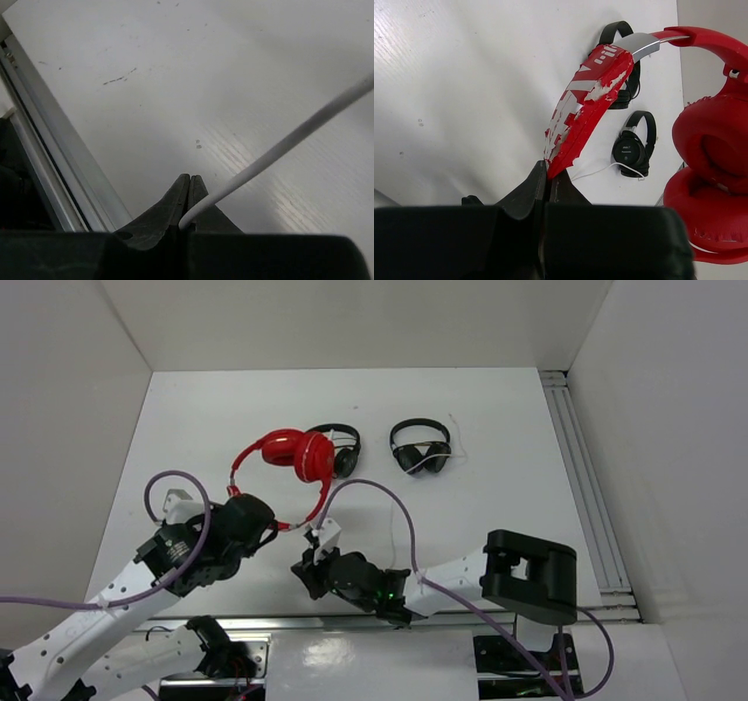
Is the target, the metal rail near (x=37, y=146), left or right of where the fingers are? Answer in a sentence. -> In this image, the metal rail near (x=37, y=146) sits on the gripper's left.
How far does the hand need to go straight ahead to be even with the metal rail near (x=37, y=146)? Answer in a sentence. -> Only counting the approach direction, the metal rail near (x=37, y=146) is forward of the fingertip plane by 118 millimetres.
